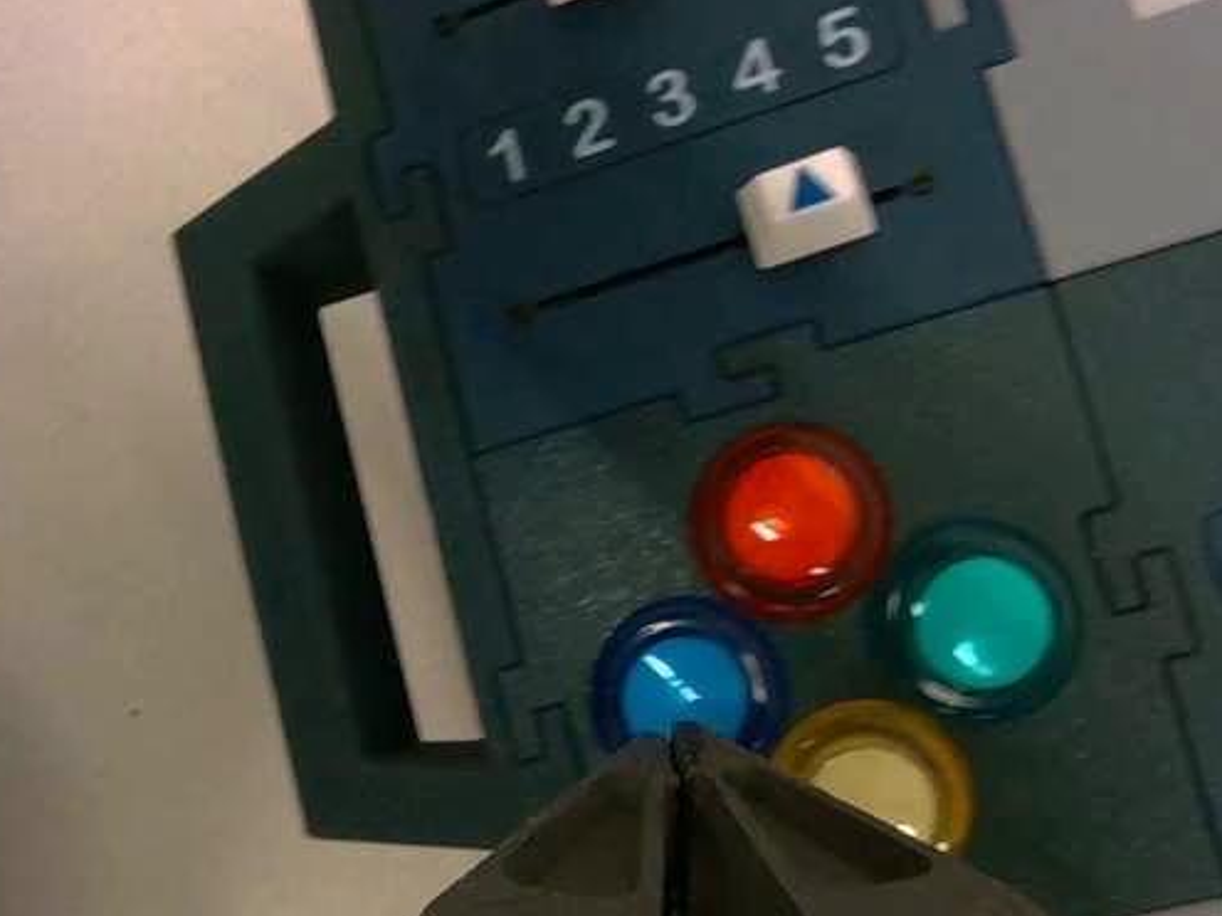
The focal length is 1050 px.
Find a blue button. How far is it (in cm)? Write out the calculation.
Position in the image: (685, 682)
Opposite edges: (593, 672), (776, 672)
Size in the image = 776 - 593 = 183 px
Actual size ≈ 2.9 cm
Distance from the camera = focal length * actual size / size in the image = 1050 * 2.9 / 183 = 16.6 cm
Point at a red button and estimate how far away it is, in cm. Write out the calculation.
Position in the image: (793, 519)
Opposite edges: (687, 522), (892, 522)
Size in the image = 892 - 687 = 205 px
Actual size ≈ 3.2 cm
Distance from the camera = focal length * actual size / size in the image = 1050 * 3.2 / 205 = 16.4 cm
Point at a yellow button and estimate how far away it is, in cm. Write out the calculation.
Position in the image: (880, 774)
Opposite edges: (806, 718), (974, 802)
Size in the image = sqrt((974 - 806)^2 + (802 - 718)^2) = 188 px
Actual size ≈ 2.9 cm
Distance from the camera = focal length * actual size / size in the image = 1050 * 2.9 / 188 = 16.2 cm
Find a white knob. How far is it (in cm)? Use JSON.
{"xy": [808, 203], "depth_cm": 15.9}
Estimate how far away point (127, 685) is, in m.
0.288
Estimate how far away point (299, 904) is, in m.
0.276
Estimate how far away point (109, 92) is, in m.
0.295
